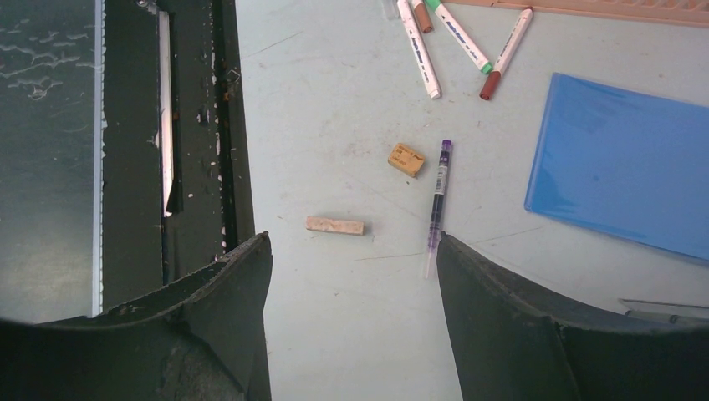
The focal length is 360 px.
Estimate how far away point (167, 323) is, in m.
0.067
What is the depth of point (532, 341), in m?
0.070
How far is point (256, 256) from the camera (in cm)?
12.4
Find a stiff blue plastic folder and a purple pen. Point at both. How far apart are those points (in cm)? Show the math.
Stiff blue plastic folder: at (619, 180), depth ≈ 36.2 cm
Purple pen: at (446, 146), depth ≈ 36.6 cm
Difference across the image ≈ 17.8 cm
Depth difference = 36.6 - 36.2 = 0.4 cm
Total distance = sqrt(difference across the image^2 + depth difference^2) = sqrt(17.8^2 + 0.4^2) = 17.8 cm
